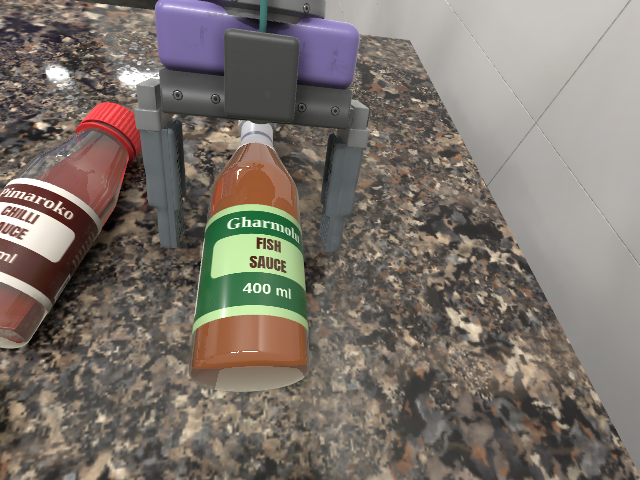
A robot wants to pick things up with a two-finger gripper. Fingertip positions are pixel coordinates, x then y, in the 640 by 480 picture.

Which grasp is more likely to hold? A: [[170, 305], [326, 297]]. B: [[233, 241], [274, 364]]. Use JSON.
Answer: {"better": "A", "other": "too_narrow"}

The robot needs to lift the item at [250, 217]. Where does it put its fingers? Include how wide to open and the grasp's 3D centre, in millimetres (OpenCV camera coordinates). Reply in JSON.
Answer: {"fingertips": [[177, 297], [321, 297]], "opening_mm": 82, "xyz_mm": [-40, 34, 212]}

